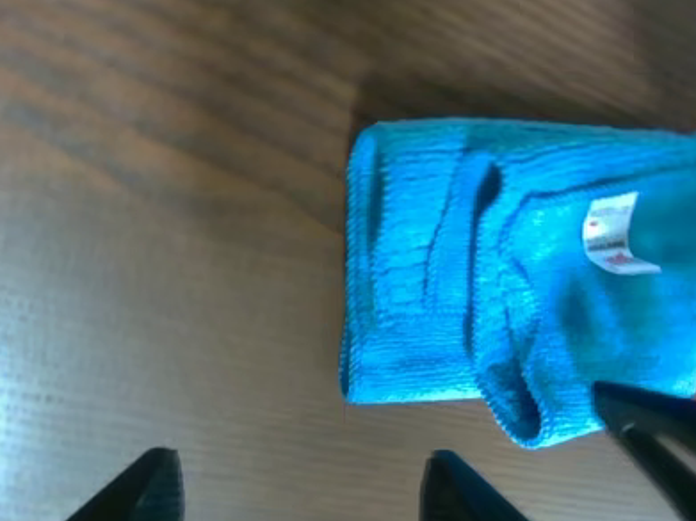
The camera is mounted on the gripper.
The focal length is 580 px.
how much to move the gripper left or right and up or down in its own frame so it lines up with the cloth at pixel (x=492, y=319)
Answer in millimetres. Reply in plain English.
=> Aligning the claw with the cloth at pixel (x=492, y=319) in the gripper's frame takes 73 millimetres to the right and 37 millimetres down.
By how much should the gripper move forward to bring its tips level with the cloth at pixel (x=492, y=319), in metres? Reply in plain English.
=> The forward distance from the fingertips along the tool axis to the cloth at pixel (x=492, y=319) is 0.115 metres.
